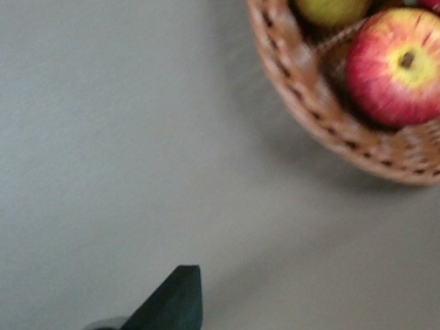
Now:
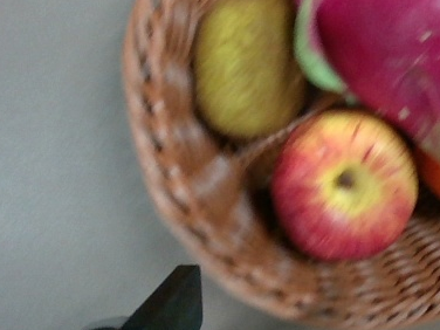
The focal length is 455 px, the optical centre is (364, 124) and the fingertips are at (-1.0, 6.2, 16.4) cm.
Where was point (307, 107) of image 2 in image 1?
[373, 8]
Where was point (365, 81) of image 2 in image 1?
out of view
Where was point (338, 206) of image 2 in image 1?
[401, 79]
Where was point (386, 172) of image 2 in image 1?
out of view
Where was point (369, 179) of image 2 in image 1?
[426, 59]
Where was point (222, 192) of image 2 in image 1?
[310, 69]
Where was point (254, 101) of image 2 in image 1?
out of view
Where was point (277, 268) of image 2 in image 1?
[350, 127]
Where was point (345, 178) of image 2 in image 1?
[408, 58]
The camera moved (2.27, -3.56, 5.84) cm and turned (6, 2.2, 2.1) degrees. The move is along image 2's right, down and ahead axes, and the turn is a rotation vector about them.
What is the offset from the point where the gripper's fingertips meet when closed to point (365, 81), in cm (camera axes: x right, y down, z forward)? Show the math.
In image 1: out of view, so can't triangulate
Depth ≈ 19.5 cm
Right of the camera = (x - centre x) * depth / focal length = (365 - 364) * 19.5 / 455 = 0.0 cm
Down from the camera = (y - centre y) * depth / focal length = (81 - 124) * 19.5 / 455 = -1.8 cm
From the fingertips = (right, down, depth) - fingertips = (0.0, -1.8, 19.5) - (-1.0, 6.2, 16.4) = (1.0, -8.0, 3.1) cm
Would the fingertips close on that exact spot? no
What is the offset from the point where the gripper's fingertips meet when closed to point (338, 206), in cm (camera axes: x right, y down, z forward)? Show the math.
In image 1: (401, 79)
Lens distortion: small
Without the rotation = (401, 79) rotated by (-6, -2.2, -2.1) degrees = (383, 126)
Parallax in y = 126 - 206 = -80 px
Pixels from centre = 126 - 124 = 2 px
Depth = (focal length * move down - pixels from centre * move ahead) / parallax = (455 * (-3.56) - 2 * 5.84) / (-80) = (-1619.8 - 11.68) / (-80) = -1631.48 / (-80) = 20.4 cm
Right of the camera = (x - centre x) * depth / focal length = (338 - 364) * 20.4 / 455 = -1.2 cm
Down from the camera = (y - centre y) * depth / focal length = (206 - 124) * 20.4 / 455 = 3.7 cm
From the fingertips = (right, down, depth) - fingertips = (-1.2, 3.7, 20.4) - (-1.0, 6.2, 16.4) = (-0.2, -2.5, 4.0) cm
Would the fingertips close on that exact spot? no
